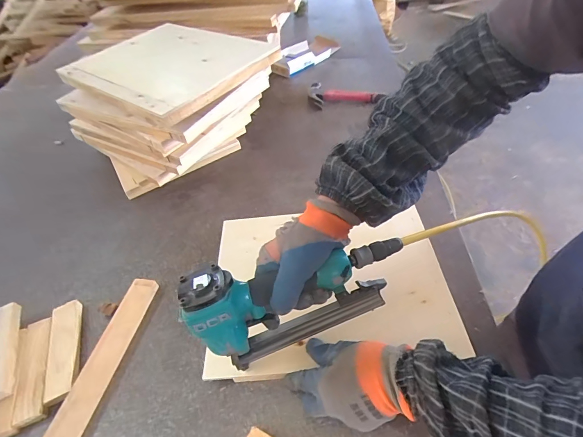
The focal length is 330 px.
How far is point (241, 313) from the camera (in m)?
0.370
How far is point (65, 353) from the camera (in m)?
0.507
